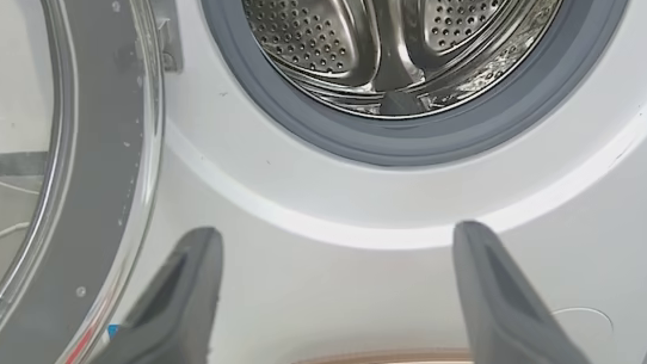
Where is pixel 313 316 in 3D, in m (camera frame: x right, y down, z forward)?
(-0.011, 0.140, 0.608)

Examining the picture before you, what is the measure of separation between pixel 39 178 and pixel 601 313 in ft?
1.86

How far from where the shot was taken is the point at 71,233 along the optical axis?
0.36m

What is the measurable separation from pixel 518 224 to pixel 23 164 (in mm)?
419

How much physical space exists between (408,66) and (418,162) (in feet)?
1.32

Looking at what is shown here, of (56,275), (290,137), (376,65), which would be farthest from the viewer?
(376,65)

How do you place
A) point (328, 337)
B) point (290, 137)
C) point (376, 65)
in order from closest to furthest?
1. point (290, 137)
2. point (328, 337)
3. point (376, 65)

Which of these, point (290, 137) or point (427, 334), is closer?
point (290, 137)

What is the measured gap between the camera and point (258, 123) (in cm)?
51.4

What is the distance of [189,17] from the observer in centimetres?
46.7

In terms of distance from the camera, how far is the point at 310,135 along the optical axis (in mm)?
520

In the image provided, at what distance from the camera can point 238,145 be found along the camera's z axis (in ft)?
1.72

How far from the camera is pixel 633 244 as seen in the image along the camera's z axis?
0.57 meters

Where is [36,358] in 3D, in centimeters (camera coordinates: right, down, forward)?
(-16.1, 9.9, 33.5)

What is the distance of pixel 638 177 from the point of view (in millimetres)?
531

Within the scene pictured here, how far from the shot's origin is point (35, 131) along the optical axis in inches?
13.31

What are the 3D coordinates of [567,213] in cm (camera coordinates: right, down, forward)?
(23.4, 2.9, 54.9)

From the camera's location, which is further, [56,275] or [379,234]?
[379,234]

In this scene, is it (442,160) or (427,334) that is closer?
(442,160)

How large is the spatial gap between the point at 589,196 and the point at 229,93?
0.34 metres

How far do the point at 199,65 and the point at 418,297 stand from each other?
0.31 metres

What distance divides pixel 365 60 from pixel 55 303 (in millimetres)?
635

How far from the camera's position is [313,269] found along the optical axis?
1.885 feet
